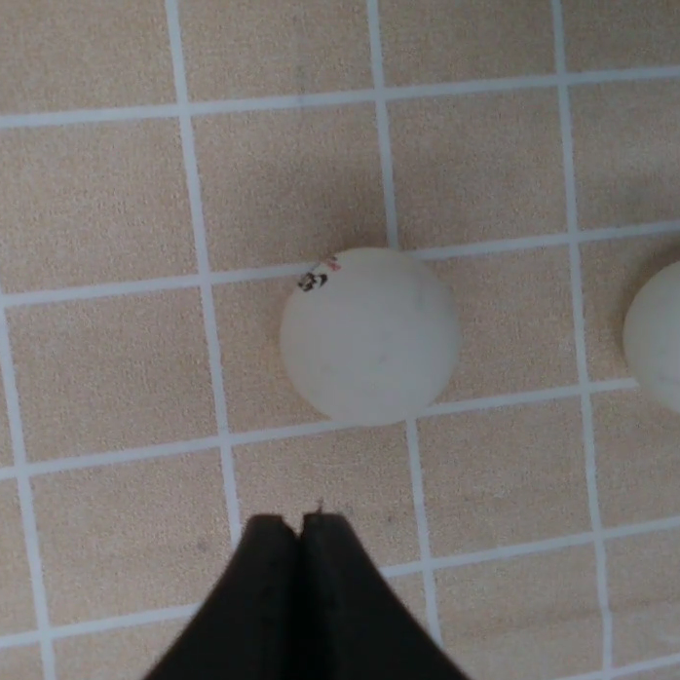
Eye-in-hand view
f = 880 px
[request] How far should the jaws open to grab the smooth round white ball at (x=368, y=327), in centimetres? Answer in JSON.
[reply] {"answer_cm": 3.8}
